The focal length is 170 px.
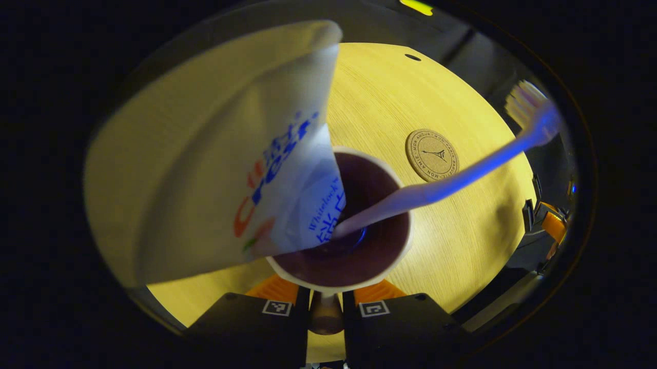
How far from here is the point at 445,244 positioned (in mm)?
173

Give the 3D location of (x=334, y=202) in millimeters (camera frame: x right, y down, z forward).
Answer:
(3, 7, 76)

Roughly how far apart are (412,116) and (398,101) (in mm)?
40

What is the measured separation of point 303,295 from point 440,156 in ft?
0.837

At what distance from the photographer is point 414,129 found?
8.21 inches

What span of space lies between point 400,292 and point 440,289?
0.178m

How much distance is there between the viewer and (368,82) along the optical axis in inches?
8.97

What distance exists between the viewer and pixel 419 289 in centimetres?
16.0

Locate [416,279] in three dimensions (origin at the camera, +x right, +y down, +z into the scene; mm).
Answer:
(115, 135, 163)

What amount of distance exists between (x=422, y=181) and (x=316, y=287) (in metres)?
0.191

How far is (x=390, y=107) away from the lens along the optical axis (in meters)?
0.216

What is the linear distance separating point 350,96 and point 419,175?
169mm

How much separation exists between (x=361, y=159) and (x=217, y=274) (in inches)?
9.00

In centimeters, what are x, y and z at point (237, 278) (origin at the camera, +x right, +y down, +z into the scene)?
(-11.3, 12.5, 15.2)

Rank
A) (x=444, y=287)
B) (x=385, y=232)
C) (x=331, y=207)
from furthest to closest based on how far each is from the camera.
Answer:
(x=444, y=287) > (x=385, y=232) > (x=331, y=207)

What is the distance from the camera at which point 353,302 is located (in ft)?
0.234

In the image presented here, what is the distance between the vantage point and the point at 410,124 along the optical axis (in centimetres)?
21.0

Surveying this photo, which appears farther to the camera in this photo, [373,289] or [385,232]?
[385,232]

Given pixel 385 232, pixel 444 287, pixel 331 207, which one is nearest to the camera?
pixel 331 207

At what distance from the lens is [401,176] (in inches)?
7.58

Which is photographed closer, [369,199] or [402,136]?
[369,199]

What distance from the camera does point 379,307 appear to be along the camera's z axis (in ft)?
0.201

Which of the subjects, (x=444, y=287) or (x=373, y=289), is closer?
(x=373, y=289)
